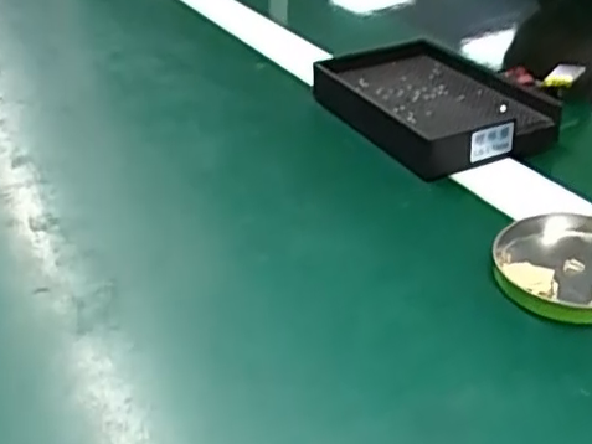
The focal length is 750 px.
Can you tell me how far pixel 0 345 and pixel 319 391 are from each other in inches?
5.28

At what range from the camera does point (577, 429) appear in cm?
25.1

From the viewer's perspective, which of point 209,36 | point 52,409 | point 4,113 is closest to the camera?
point 52,409

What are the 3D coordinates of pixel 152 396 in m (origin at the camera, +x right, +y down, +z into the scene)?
(-0.053, 0.064, 0.275)

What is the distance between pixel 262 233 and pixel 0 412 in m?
0.148

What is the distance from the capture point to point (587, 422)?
0.832 feet

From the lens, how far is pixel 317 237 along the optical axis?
36.5 cm

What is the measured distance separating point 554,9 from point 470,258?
1.116 metres

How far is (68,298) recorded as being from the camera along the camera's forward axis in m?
0.331

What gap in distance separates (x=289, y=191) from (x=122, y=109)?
0.175 metres

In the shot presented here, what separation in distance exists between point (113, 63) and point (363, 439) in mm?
404

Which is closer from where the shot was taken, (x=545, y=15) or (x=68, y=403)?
(x=68, y=403)

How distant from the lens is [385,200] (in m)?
0.382

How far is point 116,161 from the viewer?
0.449 m

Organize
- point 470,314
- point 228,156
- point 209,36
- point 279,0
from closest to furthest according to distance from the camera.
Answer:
point 470,314 → point 228,156 → point 209,36 → point 279,0

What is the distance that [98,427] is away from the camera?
10.54 inches

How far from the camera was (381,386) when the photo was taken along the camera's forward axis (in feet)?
0.899

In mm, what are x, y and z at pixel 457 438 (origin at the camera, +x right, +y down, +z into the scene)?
(54, 73, 251)

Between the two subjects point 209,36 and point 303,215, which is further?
point 209,36

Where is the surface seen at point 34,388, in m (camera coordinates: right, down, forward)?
(-0.099, 0.063, 0.285)

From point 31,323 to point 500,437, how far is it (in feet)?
0.643

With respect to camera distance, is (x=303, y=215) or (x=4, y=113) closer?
(x=303, y=215)

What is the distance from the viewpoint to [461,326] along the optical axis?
30.4 centimetres
